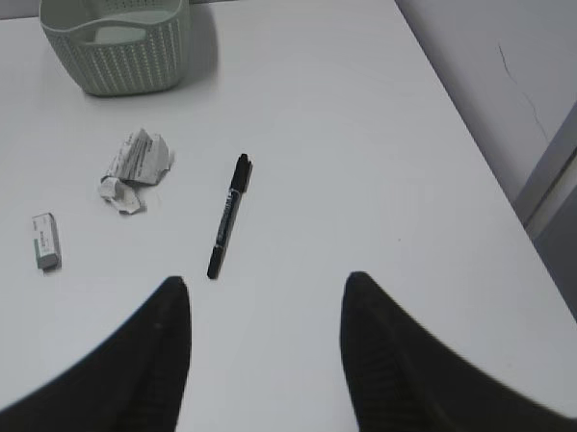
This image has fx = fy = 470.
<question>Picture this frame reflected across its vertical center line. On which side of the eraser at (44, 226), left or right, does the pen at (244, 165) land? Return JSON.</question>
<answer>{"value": "left"}</answer>
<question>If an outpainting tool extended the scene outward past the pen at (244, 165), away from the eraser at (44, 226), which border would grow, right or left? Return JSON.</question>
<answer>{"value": "right"}</answer>
